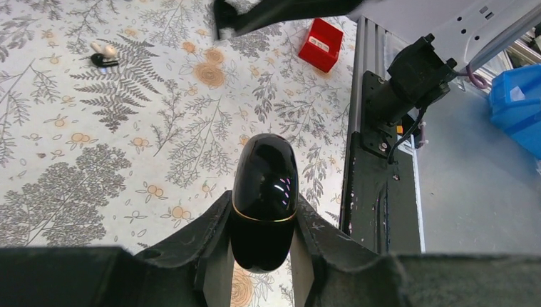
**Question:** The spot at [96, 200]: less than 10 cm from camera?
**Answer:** Nope

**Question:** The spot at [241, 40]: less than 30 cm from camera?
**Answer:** Nope

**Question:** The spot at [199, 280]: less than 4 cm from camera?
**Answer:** Nope

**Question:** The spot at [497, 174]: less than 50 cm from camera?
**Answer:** Nope

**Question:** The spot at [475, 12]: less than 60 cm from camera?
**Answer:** Yep

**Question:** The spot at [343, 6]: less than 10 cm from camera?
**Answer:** Nope

